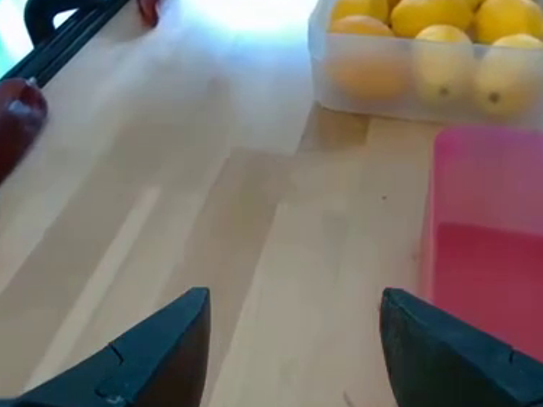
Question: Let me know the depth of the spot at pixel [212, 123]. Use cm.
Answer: 37.1 centimetres

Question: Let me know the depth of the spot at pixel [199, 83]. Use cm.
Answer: 41.0 centimetres

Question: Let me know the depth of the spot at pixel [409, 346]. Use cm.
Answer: 8.9 centimetres

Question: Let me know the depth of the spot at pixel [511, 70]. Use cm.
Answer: 32.2 centimetres

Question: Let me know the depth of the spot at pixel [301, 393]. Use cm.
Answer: 22.4 centimetres

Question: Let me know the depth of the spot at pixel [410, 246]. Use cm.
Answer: 28.2 centimetres

